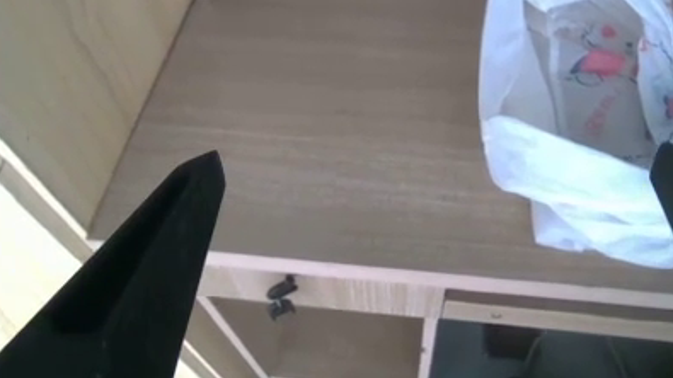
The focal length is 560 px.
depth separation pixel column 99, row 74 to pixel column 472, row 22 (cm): 12.1
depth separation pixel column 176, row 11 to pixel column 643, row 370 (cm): 43.3
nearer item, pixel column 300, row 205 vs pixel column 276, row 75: pixel column 300, row 205
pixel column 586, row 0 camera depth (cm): 59.3
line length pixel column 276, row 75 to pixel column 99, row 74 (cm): 17.3
